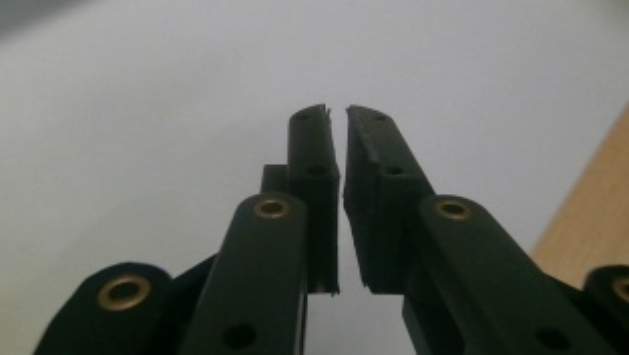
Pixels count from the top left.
Q: hey which is further back, the surface at (441,311) or the surface at (531,131)
1. the surface at (441,311) 2. the surface at (531,131)
A: 2
Q: Give me the depth of the surface at (545,209).
1. 71.7 inches 2. 15.3 inches 3. 7.1 inches 4. 33.2 inches
A: 3
Q: From the camera, how far is the surface at (79,23)?
1. 7.1 inches 2. 15.1 inches 3. 32.1 inches 4. 68.2 inches
A: 1
Q: The surface at (569,149) and the surface at (93,71): which one is nearer to the camera?
1. the surface at (93,71) 2. the surface at (569,149)
A: 1
Q: Estimate depth: the surface at (73,53).
1. 3.8 inches 2. 6.8 inches 3. 2.2 inches
A: 2
Q: Give an estimate of the distance between the surface at (73,53) and the surface at (93,71). (in inches)
A: 0.5 inches
